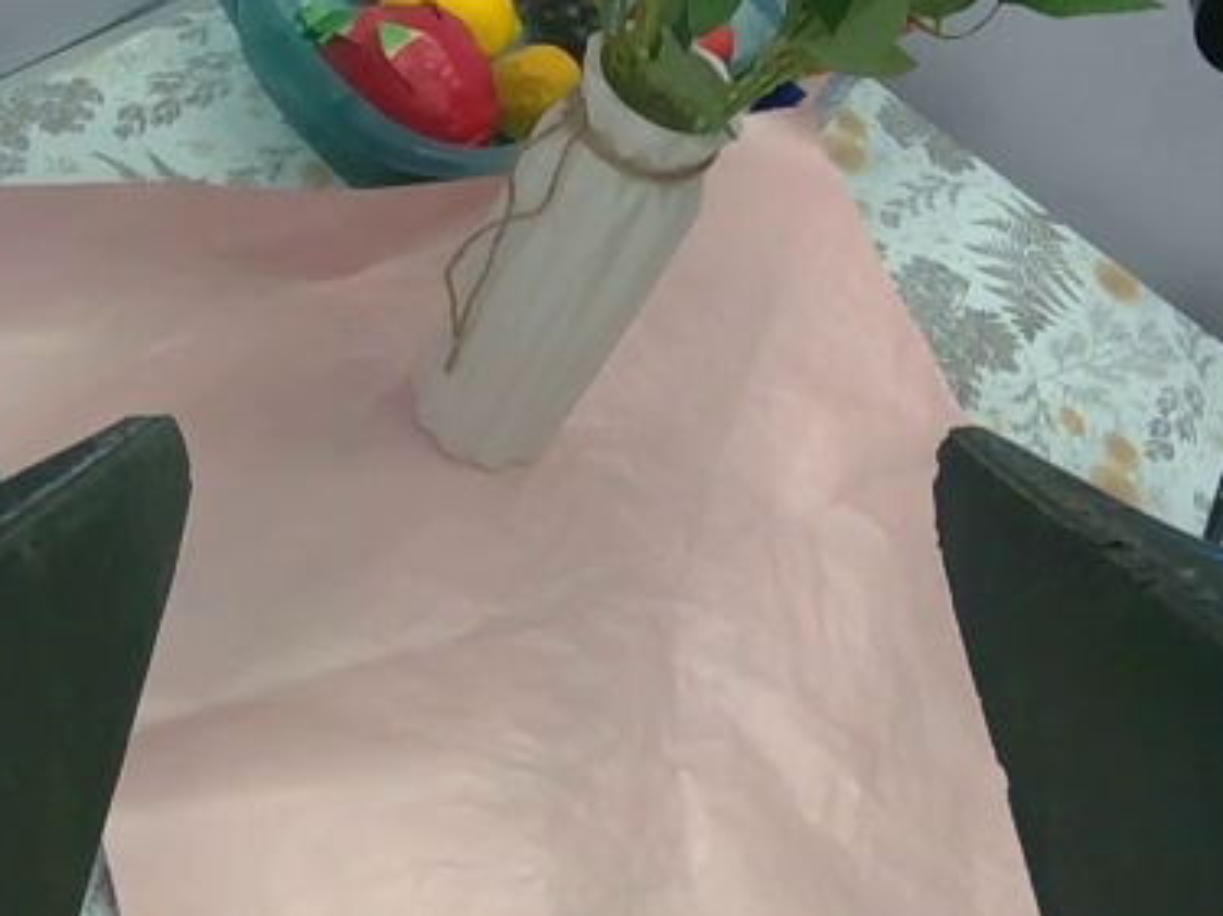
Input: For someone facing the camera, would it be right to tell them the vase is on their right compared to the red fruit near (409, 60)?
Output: no
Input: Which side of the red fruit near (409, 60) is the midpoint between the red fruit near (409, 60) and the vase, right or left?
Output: right
